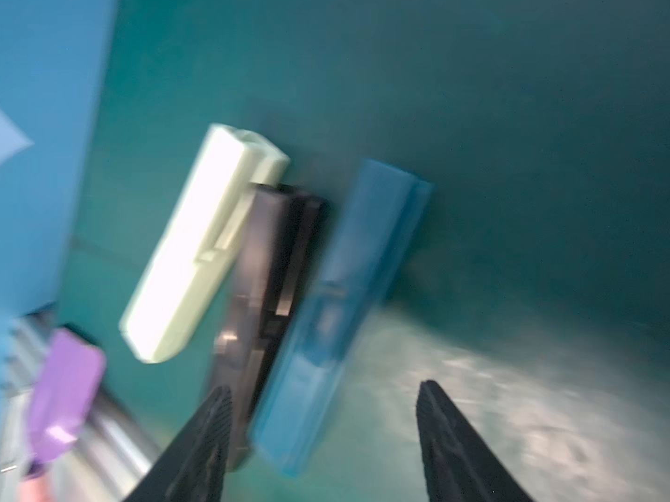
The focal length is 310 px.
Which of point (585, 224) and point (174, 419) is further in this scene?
point (174, 419)

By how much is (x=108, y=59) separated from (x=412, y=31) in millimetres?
227

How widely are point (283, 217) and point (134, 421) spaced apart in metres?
0.206

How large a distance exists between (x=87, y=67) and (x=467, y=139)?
27.6cm

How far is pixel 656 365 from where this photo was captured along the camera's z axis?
122 millimetres

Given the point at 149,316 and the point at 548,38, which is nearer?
the point at 548,38

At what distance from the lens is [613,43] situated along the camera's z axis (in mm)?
119

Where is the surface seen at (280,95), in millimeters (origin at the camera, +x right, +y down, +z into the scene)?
(-30, -81, 168)

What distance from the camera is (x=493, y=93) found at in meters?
0.133

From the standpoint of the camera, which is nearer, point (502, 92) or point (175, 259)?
point (502, 92)

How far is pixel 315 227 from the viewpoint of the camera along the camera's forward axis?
0.538 ft

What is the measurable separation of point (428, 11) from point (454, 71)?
29mm

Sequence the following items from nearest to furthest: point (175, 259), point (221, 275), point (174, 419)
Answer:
point (175, 259) → point (221, 275) → point (174, 419)

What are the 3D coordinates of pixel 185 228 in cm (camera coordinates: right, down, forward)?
(-7.8, -1.1, 15.6)

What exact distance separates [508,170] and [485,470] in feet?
0.347

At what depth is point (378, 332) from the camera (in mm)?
156

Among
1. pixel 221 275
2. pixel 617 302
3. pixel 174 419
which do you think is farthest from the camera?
pixel 174 419

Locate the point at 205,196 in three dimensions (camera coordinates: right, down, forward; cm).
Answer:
(-6.4, -2.5, 14.9)

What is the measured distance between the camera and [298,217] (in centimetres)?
14.5

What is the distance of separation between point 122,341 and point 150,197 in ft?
0.347

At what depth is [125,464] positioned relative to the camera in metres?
0.229

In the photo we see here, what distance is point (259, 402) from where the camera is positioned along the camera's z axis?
5.92 inches

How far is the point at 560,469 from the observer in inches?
5.28
